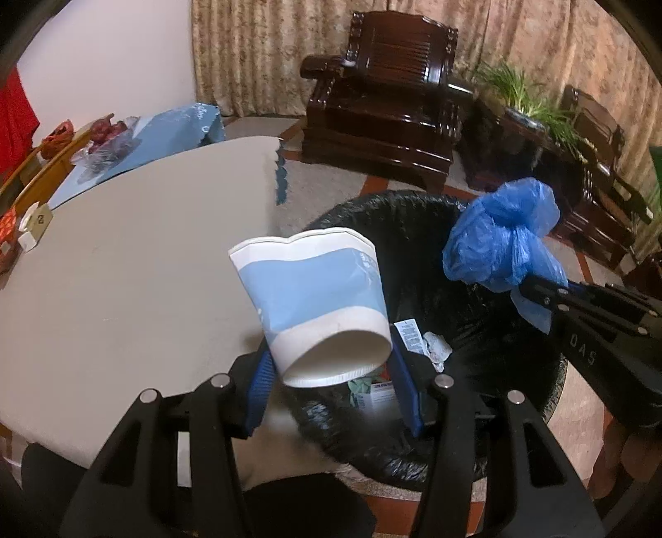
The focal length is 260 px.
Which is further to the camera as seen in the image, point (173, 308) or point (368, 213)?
point (368, 213)

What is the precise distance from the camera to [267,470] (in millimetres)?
153

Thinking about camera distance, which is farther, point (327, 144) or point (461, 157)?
point (461, 157)

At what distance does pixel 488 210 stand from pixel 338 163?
4.314 feet

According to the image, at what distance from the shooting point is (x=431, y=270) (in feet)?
1.22

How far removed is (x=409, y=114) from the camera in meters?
1.07

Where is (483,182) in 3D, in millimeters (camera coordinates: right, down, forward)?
(893, -530, 1258)

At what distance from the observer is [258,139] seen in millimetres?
487

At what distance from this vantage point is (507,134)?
98.2cm

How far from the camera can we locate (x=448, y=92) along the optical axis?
816 millimetres

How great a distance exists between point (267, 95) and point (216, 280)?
2.21m

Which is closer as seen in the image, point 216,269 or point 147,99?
point 216,269

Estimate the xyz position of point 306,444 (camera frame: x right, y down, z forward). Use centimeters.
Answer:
(-2.1, 13.9, 17.0)

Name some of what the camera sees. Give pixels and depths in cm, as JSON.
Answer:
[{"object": "tilted paper cup", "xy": [315, 302], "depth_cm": 10.0}, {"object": "black-lined bin", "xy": [414, 215], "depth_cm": 31.7}, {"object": "grey table", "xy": [137, 257], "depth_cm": 27.9}]

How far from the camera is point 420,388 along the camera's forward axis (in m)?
0.07

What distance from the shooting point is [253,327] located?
23.1 cm

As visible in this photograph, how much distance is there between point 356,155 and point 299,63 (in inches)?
46.66

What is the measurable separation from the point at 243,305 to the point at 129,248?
0.23 metres
